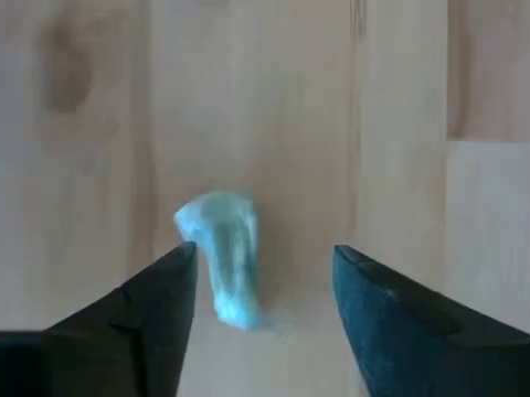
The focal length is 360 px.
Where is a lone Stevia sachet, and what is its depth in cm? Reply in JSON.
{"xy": [225, 259], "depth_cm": 12.5}
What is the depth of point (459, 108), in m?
0.147
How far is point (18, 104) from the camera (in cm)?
12.6
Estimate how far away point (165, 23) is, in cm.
13.2
